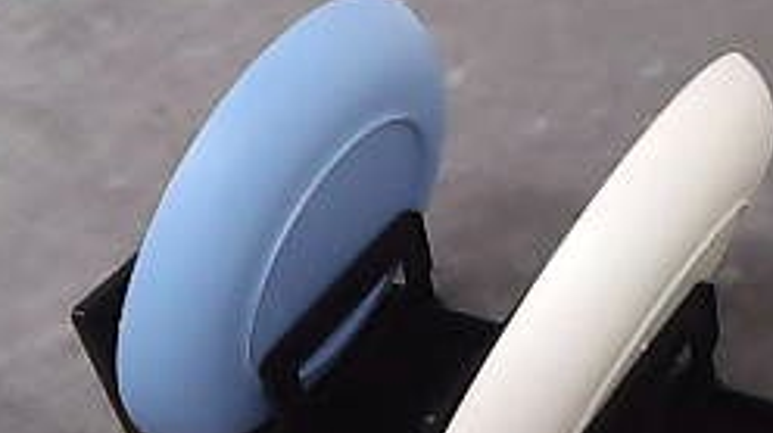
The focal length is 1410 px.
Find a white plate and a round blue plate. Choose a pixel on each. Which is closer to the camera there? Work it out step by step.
White plate: at (652, 232), depth ≈ 39.2 cm
Round blue plate: at (319, 147), depth ≈ 49.1 cm
Comparison: 39.2 < 49.1
Answer: white plate
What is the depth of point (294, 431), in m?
0.56
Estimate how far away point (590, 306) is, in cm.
39.0
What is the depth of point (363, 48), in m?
0.50
